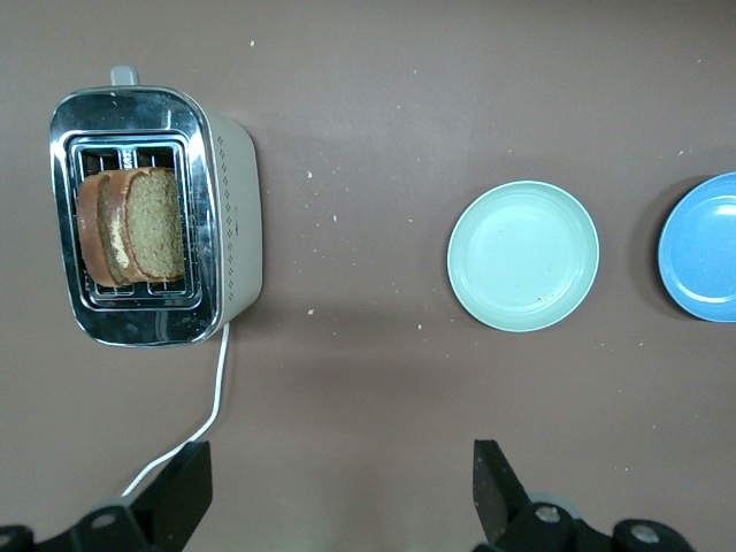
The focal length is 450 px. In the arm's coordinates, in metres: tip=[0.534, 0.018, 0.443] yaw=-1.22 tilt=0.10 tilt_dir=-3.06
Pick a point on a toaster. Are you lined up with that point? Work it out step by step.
Toaster: at (121, 125)
Going straight down, the gripper lands at: (373, 264)
Gap right in the image ~ -0.223 m
Gap up in the image ~ 0.161 m
Image right, in the arm's axes = (cos(yaw), sin(yaw)) = (cos(-1.22), sin(-1.22)) = (0.344, -0.939)
Image up, in the arm's axes = (-sin(yaw), cos(yaw)) = (0.939, 0.344)
Move = gap right * image right + gap up * image up = -0.223 * (0.344, -0.939) + 0.161 * (0.939, 0.344) = (0.074, 0.265) m
Target = tip + move = (0.534, 0.018) + (0.074, 0.265) = (0.608, 0.283) m
Length of the move = sqrt(0.074**2 + 0.265**2) = 0.275 m
Lined up (within 0.02 m)? 0.275 >= 0.02, so no
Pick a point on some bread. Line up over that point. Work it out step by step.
Bread: at (129, 221)
Going straight down, the gripper lands at: (373, 264)
Gap right in the image ~ -0.202 m
Gap up in the image ~ 0.076 m
Image right, in the arm's axes = (cos(yaw), sin(yaw)) = (cos(-1.22), sin(-1.22)) = (0.344, -0.939)
Image up, in the arm's axes = (-sin(yaw), cos(yaw)) = (0.939, 0.344)
Move = gap right * image right + gap up * image up = -0.202 * (0.344, -0.939) + 0.076 * (0.939, 0.344) = (0.002, 0.216) m
Target = tip + move = (0.534, 0.018) + (0.002, 0.216) = (0.536, 0.234) m
Length of the move = sqrt(0.002**2 + 0.216**2) = 0.216 m
Lined up before moving (within 0.02 m)? 0.216 >= 0.02, so no
